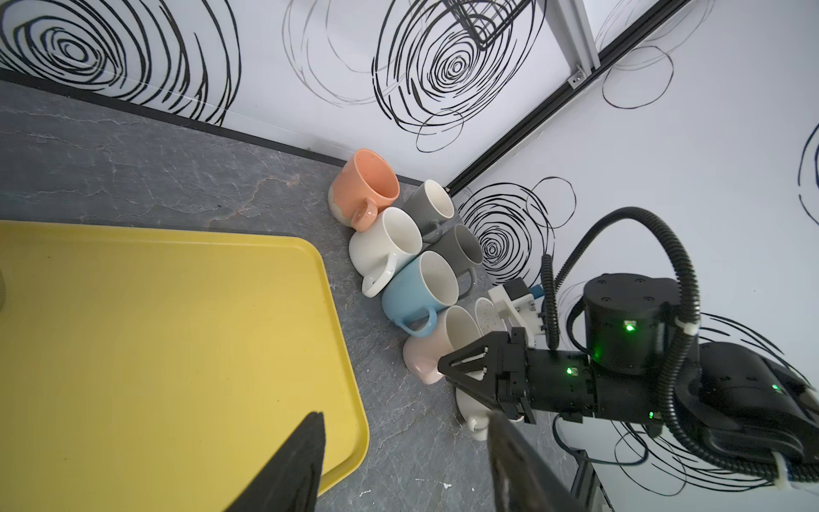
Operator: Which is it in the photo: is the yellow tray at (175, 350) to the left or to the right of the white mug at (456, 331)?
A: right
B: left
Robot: B
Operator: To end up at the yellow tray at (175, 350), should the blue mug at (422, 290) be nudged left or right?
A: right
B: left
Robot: B
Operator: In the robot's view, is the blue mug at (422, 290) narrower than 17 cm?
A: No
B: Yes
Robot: B
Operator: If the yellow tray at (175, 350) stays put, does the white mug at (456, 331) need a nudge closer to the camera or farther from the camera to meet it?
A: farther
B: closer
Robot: B
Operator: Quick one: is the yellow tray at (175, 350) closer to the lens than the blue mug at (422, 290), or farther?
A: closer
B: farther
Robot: A
